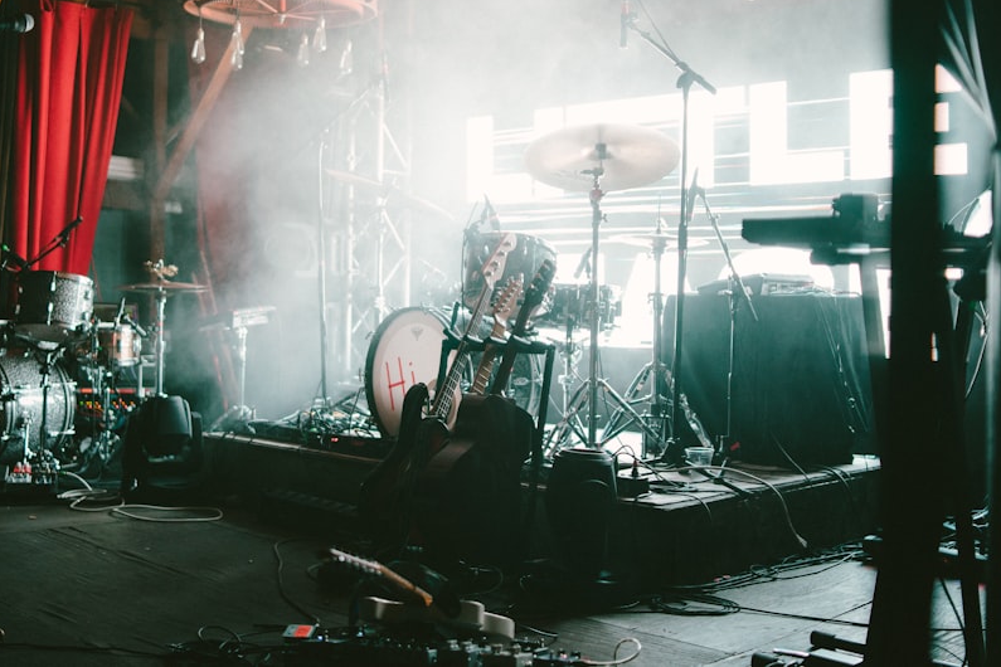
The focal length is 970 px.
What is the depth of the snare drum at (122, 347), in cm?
671.1
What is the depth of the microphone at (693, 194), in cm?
514.6
